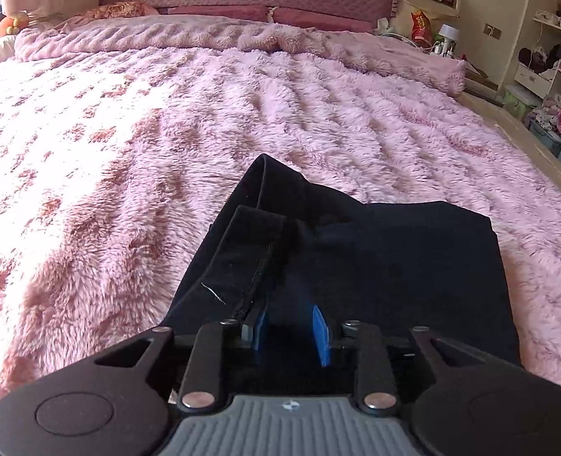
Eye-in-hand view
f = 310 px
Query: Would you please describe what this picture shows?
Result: A dark, folded piece of fabric lies on a fluffy pink blanket on what looks like a bed, with a black gripper in the foreground and some household items in the background.
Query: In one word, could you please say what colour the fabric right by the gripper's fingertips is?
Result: Black
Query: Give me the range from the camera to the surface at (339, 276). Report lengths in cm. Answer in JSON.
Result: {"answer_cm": 19.4}
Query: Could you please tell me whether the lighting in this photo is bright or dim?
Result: Bright
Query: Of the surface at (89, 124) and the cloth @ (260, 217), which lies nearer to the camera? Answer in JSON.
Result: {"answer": "cloth @ (260, 217)"}
